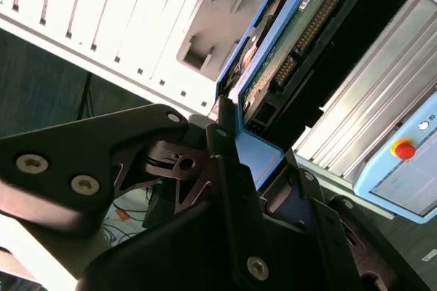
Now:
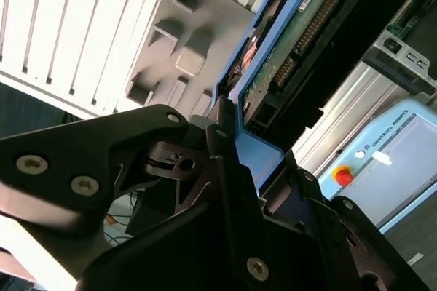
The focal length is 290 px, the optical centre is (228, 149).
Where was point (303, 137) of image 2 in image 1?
[360, 109]
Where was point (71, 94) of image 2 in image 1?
[116, 61]
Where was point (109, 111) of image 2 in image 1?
[156, 81]
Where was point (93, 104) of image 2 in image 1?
[139, 73]
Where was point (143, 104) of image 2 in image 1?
[198, 69]
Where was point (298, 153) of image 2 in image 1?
[352, 128]
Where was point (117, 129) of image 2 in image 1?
on the gripper
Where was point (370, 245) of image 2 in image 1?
on the gripper
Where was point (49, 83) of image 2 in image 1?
[93, 49]
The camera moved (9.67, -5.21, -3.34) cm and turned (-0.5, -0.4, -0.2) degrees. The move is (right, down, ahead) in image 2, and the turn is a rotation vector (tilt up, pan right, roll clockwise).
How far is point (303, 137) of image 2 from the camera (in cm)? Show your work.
In image 1: (360, 109)
Lens distortion: small
Corrected for the turn = (360, 109) rotated by (0.5, 0.4, 0.2) degrees = (363, 107)
Disparity in x = 363 - 303 = 60 px
Pixels from centre = 363 - 228 = 135 px
Depth = (focal length * move right - pixels from centre * move ahead) / disparity = (290 * 9.67 - 135 * (-3.34)) / 60 = (2804.3 - (-450.9)) / 60 = 3255.2 / 60 = 54.3 cm
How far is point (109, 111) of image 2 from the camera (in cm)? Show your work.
In image 1: (156, 81)
Lens distortion: small
Corrected for the turn = (156, 81) rotated by (0.5, 0.4, 0.2) degrees = (158, 78)
Disparity in x = 158 - 109 = 49 px
Pixels from centre = 158 - 228 = -70 px
Depth = (focal length * move right - pixels from centre * move ahead) / disparity = (290 * 9.67 - (-70) * (-3.34)) / 49 = (2804.3 - 233.8) / 49 = 2570.5 / 49 = 52.5 cm
